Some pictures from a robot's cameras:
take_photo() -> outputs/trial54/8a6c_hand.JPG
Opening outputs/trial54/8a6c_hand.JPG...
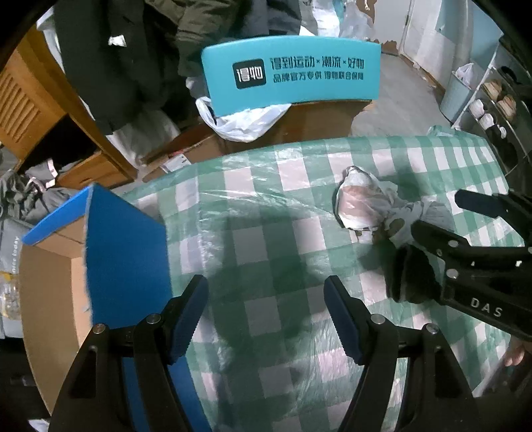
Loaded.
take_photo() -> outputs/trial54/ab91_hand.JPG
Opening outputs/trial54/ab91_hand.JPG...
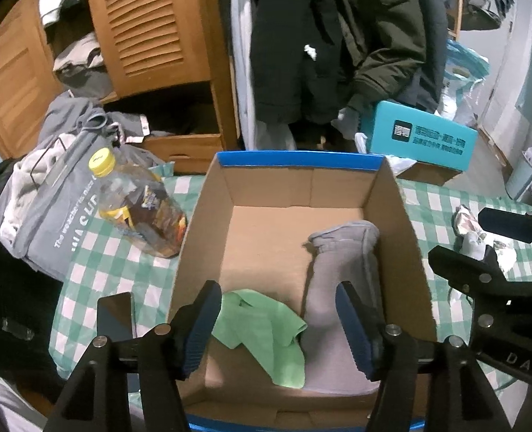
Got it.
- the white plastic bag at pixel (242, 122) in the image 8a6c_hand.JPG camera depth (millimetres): 332
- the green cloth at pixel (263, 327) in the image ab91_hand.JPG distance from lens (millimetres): 243
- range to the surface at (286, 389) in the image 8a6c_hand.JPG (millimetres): 150
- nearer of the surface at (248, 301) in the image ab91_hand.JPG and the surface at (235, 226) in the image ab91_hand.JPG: surface at (248, 301) in the image ab91_hand.JPG
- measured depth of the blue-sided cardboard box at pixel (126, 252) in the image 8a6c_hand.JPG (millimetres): 134
